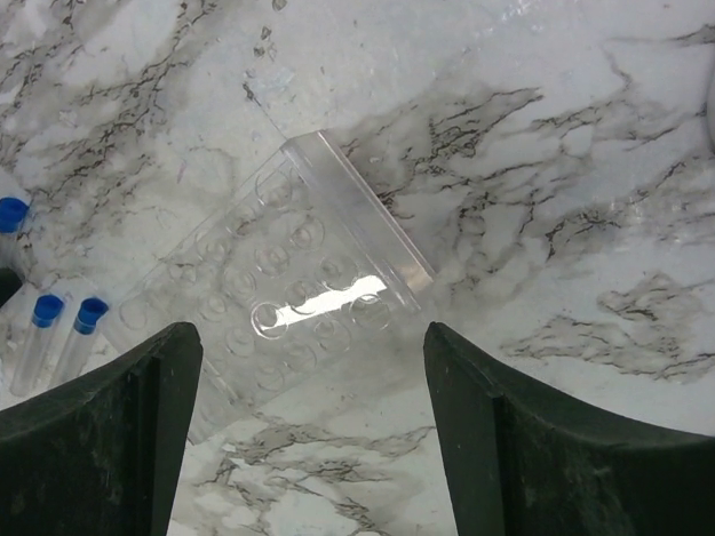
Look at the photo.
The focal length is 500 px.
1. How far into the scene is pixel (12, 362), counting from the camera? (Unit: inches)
About 12.0in.
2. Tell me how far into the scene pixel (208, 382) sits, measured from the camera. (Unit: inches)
About 10.3in from the camera.
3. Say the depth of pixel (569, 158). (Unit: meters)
About 0.177m from the camera.
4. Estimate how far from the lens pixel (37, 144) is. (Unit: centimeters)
I'd say 24.0cm.
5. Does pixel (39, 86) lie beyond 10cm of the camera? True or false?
True
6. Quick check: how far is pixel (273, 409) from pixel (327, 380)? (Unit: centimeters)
Roughly 3.9cm.
